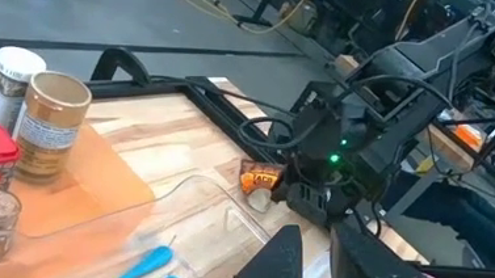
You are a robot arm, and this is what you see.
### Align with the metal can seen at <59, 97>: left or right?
Left, as far as I can tell.

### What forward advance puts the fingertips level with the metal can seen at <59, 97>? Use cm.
Looks like 32.8 cm.

